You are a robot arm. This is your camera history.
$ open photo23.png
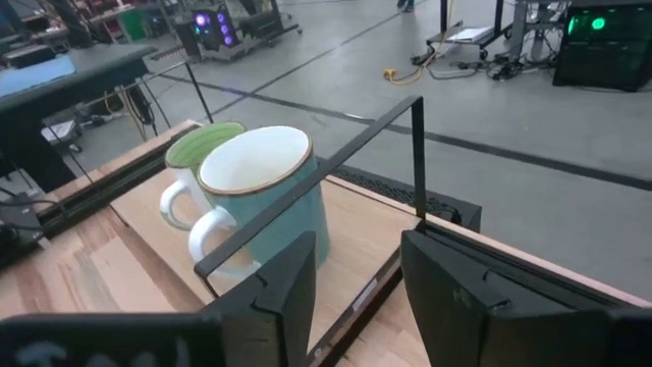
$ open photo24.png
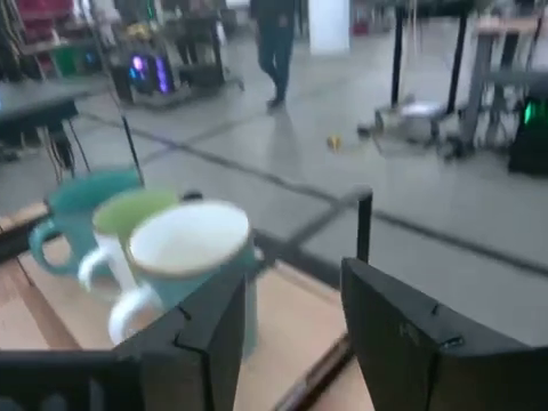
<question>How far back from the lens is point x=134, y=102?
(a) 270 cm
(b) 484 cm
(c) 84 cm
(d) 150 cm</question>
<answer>b</answer>
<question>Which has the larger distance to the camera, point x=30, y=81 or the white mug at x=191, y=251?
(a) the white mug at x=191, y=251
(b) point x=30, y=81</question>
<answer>b</answer>
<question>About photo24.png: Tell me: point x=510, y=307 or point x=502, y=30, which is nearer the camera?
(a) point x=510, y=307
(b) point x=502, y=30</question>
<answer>a</answer>
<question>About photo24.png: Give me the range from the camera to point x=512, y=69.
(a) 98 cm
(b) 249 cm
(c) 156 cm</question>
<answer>b</answer>
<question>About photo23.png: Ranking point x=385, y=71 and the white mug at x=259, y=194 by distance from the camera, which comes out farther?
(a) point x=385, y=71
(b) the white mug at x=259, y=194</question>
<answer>a</answer>
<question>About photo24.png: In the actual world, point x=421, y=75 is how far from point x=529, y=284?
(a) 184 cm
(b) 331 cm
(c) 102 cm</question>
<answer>b</answer>
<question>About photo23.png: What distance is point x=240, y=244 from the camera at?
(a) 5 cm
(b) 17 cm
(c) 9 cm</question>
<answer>b</answer>
